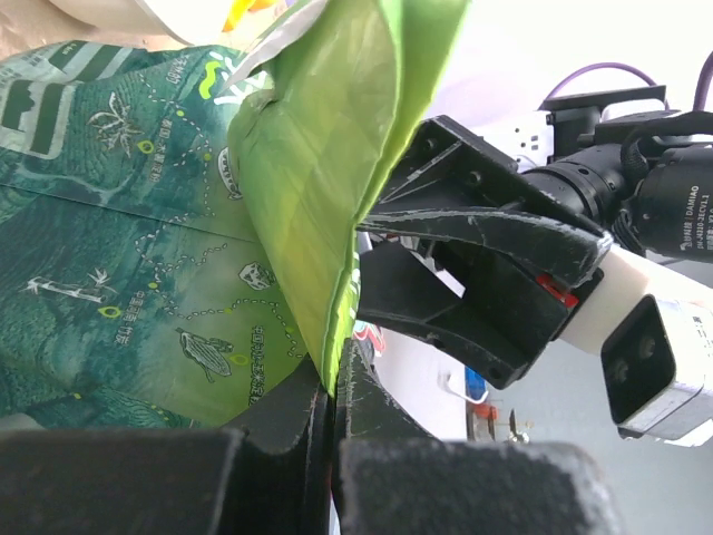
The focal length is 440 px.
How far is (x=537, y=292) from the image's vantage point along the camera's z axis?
192 mm

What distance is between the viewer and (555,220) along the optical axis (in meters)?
0.17

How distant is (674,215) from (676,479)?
292.9 cm

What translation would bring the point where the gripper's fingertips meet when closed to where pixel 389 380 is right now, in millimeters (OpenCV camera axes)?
(173, 675, 2627)

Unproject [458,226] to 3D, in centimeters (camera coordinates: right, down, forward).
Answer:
(3.8, -1.8, 17.2)

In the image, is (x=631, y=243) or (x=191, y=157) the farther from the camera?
(x=631, y=243)

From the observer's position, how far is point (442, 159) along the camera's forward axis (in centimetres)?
19.3

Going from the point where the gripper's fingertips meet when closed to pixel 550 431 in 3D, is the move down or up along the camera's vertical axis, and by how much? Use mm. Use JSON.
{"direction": "down", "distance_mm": 924}

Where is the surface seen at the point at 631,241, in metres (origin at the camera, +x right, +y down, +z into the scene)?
(0.137, -0.015, 0.220)

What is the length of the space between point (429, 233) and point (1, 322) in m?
0.17

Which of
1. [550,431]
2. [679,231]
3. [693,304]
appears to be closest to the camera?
[693,304]

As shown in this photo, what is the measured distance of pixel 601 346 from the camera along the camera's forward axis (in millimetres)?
200

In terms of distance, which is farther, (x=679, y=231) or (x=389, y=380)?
(x=389, y=380)

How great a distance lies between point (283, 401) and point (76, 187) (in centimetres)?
16.3

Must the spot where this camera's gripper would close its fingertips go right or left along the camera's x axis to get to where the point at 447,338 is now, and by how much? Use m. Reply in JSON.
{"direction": "right", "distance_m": 0.049}

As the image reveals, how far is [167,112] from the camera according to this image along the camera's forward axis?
0.19 meters

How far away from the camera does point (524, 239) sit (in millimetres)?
167

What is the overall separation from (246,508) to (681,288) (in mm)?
201

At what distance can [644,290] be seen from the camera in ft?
0.60

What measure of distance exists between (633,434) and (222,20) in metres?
0.35

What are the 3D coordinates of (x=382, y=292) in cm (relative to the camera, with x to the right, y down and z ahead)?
(0.9, 1.1, 21.5)

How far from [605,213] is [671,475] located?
2.92 metres

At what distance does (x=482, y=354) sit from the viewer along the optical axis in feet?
0.68

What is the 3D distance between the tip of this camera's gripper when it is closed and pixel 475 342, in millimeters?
86

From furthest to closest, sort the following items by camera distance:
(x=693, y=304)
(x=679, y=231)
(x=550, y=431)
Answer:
(x=550, y=431)
(x=679, y=231)
(x=693, y=304)

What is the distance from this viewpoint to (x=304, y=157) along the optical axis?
0.11 m
